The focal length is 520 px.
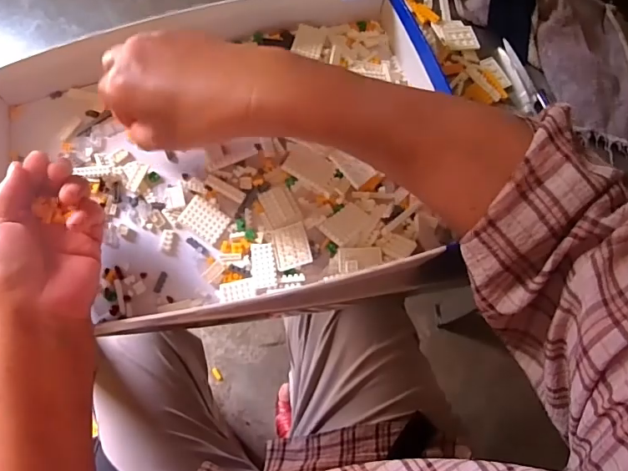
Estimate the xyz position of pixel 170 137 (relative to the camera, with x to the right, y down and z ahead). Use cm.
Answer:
(-8.6, -6.0, 30.0)

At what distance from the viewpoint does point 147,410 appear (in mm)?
494

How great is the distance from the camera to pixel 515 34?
449 millimetres

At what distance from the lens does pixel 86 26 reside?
42.6 centimetres

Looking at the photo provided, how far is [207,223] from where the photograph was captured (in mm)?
369

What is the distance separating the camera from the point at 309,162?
0.385 m

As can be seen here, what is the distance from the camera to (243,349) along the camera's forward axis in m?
1.007

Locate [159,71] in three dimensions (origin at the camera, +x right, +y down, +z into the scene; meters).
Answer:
(-0.087, -0.095, 0.276)

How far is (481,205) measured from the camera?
28.6 centimetres

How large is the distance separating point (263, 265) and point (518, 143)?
18.9 cm

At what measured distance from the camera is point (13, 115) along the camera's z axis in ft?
1.264

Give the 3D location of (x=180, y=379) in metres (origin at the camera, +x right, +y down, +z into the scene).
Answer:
(-0.143, 0.162, 0.543)

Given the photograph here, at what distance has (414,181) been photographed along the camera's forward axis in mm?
289
